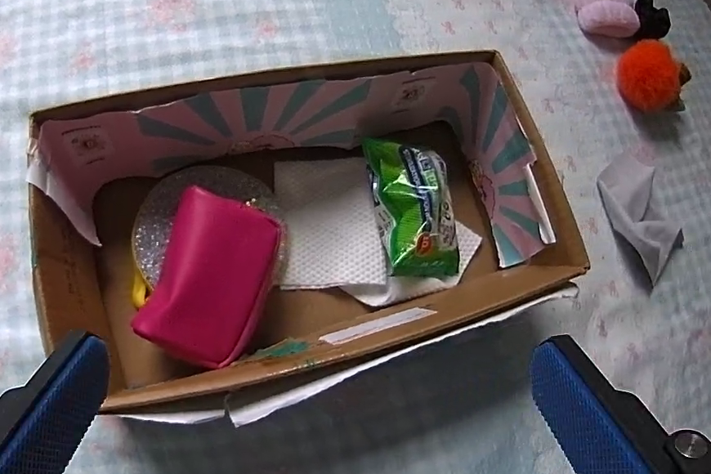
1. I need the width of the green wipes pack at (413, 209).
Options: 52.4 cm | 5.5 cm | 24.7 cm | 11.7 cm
5.5 cm
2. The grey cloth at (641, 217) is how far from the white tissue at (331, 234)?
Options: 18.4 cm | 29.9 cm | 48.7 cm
29.9 cm
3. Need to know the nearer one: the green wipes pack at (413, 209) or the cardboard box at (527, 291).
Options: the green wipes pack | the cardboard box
the cardboard box
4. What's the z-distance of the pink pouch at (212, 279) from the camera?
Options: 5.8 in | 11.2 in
11.2 in
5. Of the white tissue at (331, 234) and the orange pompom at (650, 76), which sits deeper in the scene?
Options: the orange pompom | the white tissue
the orange pompom
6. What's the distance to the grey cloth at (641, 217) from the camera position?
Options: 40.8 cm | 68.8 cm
40.8 cm
